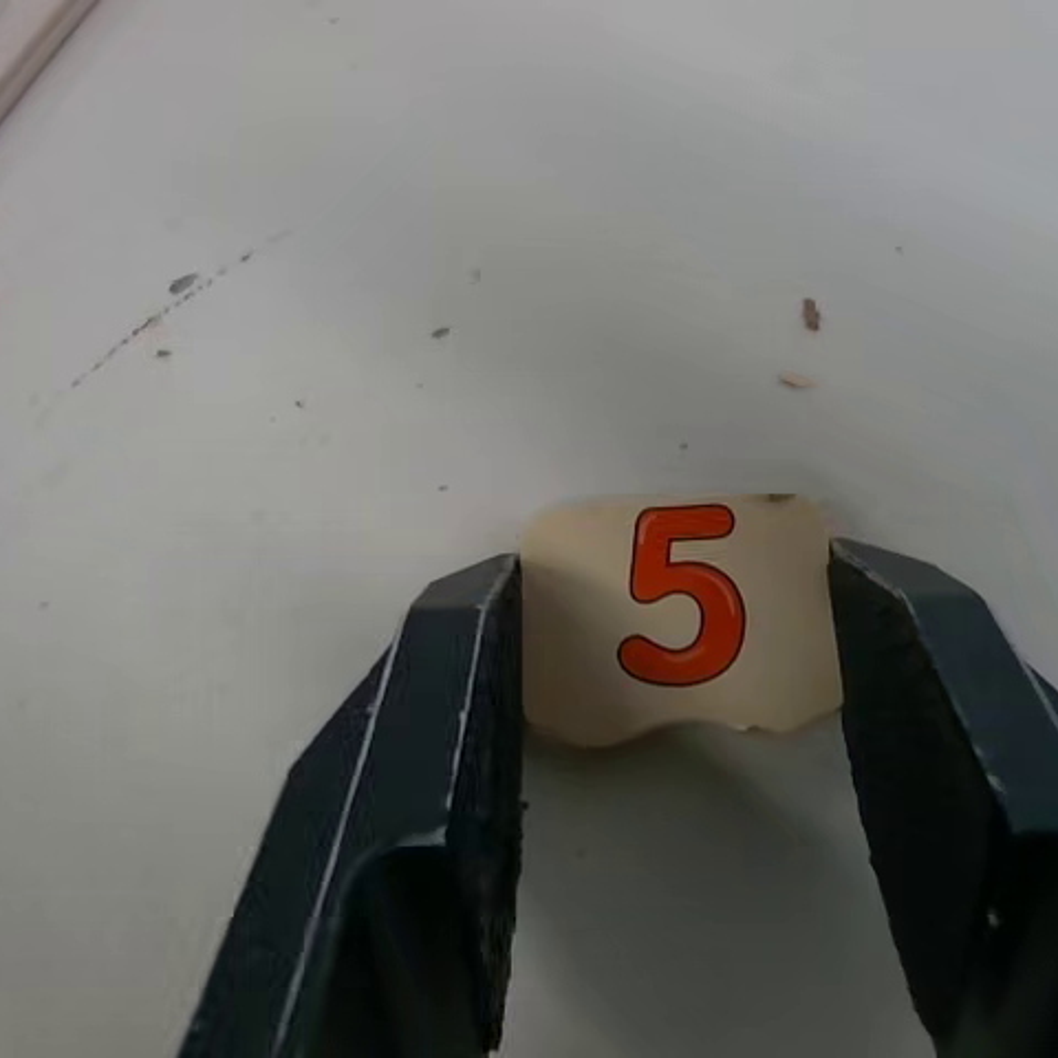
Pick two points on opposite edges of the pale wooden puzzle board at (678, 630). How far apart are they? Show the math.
Real span ~ 2.6 cm
Edge pixels: (668, 499), (685, 721)
Span in pixels = sqrt((685 - 668)**2 + (721 - 499)**2) = 223 px
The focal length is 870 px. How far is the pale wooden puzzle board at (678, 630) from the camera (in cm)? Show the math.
Distance = focal length * real span / span in pixels = 870 * 2.6 / 223 = 10.1 cm
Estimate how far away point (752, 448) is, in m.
0.114
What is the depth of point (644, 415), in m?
0.116
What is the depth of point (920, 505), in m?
0.110
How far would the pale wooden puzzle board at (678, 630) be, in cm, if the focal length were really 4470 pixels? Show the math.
Distance = focal length * real span / span in pixels = 4470 * 2.6 / 223 = 52.1 cm
